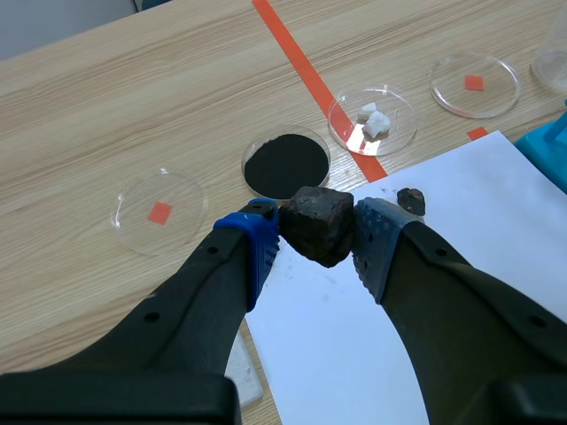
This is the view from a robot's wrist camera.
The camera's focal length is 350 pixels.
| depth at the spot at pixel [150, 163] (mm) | 368 |
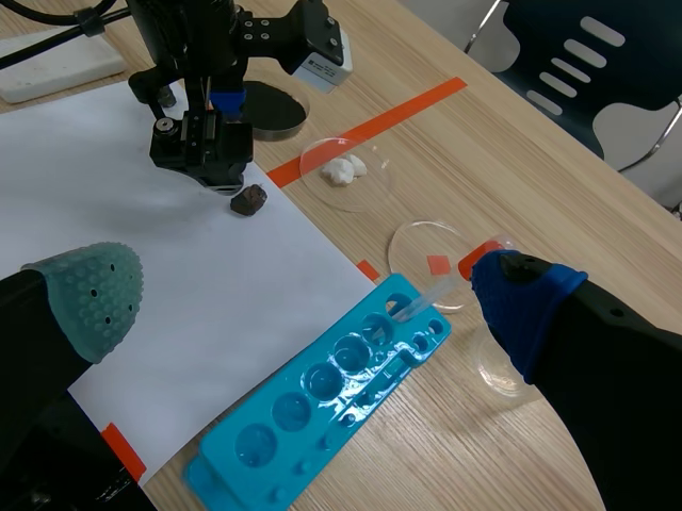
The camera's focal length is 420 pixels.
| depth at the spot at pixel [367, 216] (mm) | 378 |
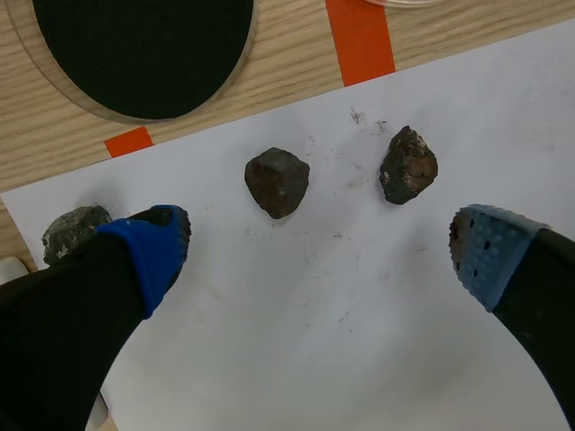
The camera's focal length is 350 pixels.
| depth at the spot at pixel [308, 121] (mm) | 140 |
